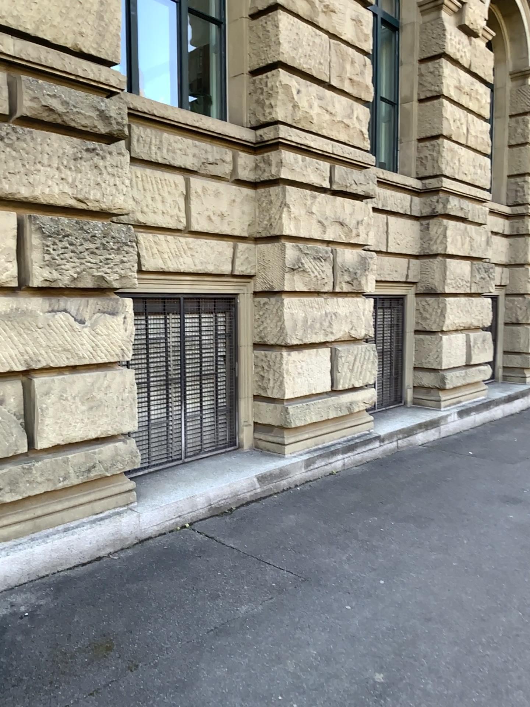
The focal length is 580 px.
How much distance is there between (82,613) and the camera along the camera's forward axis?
125 inches

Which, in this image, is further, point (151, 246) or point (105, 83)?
point (151, 246)

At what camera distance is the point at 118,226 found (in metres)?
4.02

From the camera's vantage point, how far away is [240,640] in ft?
9.69

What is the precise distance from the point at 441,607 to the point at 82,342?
106 inches

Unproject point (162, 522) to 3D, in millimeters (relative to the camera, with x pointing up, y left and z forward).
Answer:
(-1260, 722, 4184)

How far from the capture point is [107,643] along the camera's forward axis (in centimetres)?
290

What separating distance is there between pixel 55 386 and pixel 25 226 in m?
1.01

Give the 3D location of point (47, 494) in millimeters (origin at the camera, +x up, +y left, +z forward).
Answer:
(-942, 1376, 3709)

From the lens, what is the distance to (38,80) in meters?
3.58

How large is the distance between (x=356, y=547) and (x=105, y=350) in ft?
7.24

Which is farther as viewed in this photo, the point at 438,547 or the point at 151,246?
the point at 151,246

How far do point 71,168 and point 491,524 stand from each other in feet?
12.9

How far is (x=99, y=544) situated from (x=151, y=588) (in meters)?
0.59

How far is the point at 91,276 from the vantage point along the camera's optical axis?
3.81 meters

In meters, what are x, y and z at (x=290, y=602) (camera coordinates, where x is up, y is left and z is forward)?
(-1.46, -0.15, 3.33)

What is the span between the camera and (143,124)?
4559 mm

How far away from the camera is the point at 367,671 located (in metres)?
2.72

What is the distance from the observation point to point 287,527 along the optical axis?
441cm

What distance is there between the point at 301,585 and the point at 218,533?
0.92 metres
